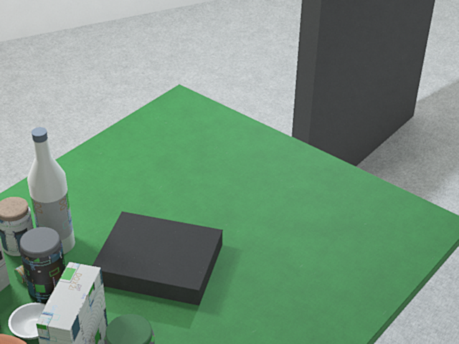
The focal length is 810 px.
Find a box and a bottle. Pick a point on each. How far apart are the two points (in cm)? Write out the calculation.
Box: at (159, 257), depth ≈ 168.1 cm
Bottle: at (49, 191), depth ≈ 163.7 cm
Offset in the image plane ≈ 25.7 cm
Depth offset = 168.1 − 163.7 = 4.4 cm
Distance = √(offset in the image plane² + depth offset²) = √(25.7² + 4.4²) = 26.1 cm
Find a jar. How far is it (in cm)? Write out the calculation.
Position in the image: (41, 262)
Edge pixels: (24, 268), (64, 260)
Size in pixels = √((64 − 24)² + (268 − 260)²) = 41 px
True size ≈ 7.8 cm
Distance from the camera = focal length × true size / size in pixels = 810 × 7.8 / 41 = 154.1 cm
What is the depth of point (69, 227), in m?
1.727
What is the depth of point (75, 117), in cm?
331.7
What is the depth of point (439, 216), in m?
1.862
